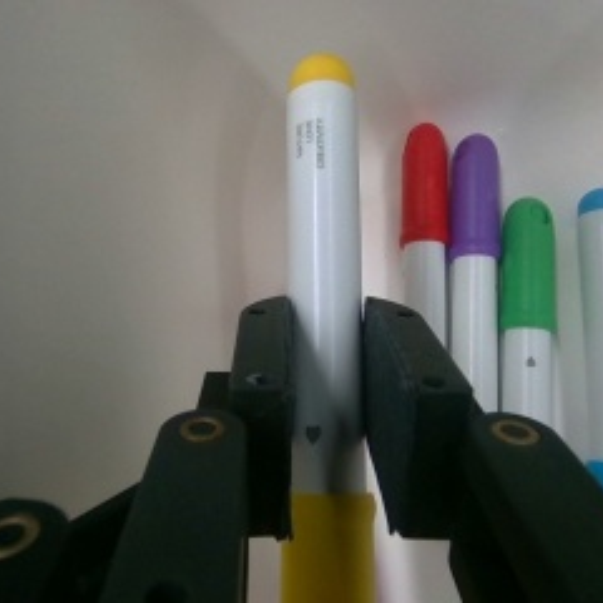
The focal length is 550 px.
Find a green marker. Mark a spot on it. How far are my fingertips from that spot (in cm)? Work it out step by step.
Where the fingertips would meet: at (314, 333), depth ≈ 11.2 cm
Green marker: at (528, 265), depth ≈ 17.5 cm
Forward = object depth - fingertip depth = 17.5 - 11.2 = 6.3 cm
Right of the fingertips ≈ 7.4 cm
Down from the fingertips ≈ -1.8 cm
Straight-line distance = √(forward² + right² + down²) = √(6.3² + 7.4² + (-1.8)²) = 9.9 cm
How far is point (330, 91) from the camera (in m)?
0.121
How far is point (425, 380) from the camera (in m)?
0.075
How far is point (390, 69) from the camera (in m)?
0.175
